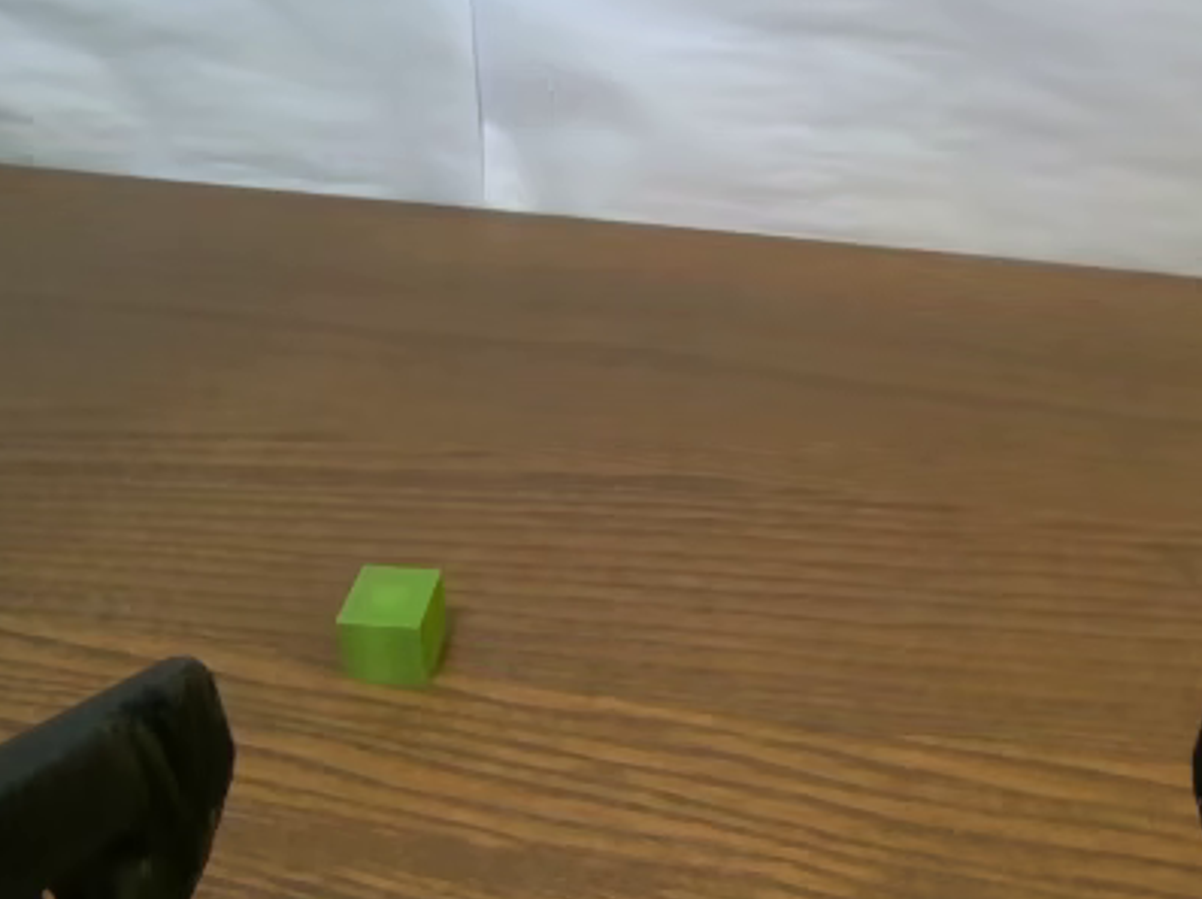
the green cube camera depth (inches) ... 12
